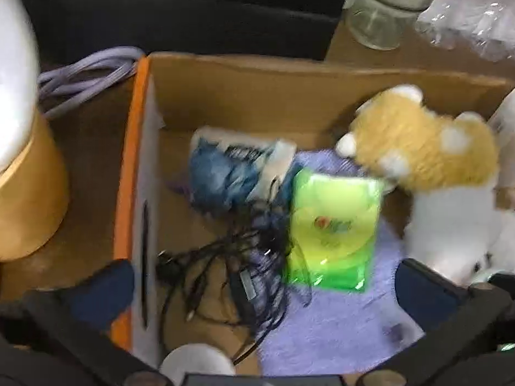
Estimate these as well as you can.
1. After a horizontal mirror of the image, is the green packet near [333, 224] found to the left or right of the yellow mug?
Left
2. If the green packet near [333, 224] were mistakenly moved to exactly where the yellow mug is, would it shift to the left or right?
Left
